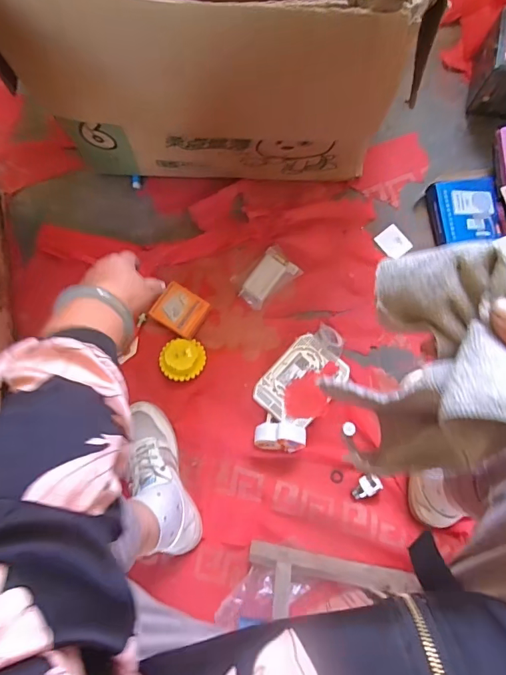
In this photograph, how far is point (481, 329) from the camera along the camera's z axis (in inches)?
9.91

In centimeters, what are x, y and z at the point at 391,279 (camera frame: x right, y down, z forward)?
(9.6, -4.1, 30.1)

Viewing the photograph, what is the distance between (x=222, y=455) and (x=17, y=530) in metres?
0.507

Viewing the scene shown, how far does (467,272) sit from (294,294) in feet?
1.643

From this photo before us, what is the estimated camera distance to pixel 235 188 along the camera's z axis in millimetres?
785

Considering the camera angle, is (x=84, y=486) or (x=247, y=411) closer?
(x=84, y=486)

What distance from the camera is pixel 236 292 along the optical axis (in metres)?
0.761

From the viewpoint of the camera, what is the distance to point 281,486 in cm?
70.5

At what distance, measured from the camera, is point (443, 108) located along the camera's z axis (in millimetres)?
812

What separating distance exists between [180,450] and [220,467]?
72mm

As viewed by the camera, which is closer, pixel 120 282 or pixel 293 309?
pixel 120 282

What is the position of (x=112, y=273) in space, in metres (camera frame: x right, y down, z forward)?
(-0.142, -0.064, 0.438)

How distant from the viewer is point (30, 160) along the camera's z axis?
816 mm

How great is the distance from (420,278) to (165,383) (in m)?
0.526

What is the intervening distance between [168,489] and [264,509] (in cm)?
17.3

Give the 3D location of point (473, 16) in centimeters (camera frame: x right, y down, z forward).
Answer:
(41.2, -59.9, 80.7)

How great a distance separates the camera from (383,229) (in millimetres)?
778

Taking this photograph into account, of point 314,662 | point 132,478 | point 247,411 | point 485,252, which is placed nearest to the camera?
point 314,662

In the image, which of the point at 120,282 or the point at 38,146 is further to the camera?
the point at 38,146

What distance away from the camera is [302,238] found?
75.9 cm

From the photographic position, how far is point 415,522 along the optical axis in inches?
26.98

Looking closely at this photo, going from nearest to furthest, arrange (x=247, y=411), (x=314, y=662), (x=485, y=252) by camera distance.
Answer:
(x=314, y=662) → (x=485, y=252) → (x=247, y=411)

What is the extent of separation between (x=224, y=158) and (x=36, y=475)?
1.923 feet
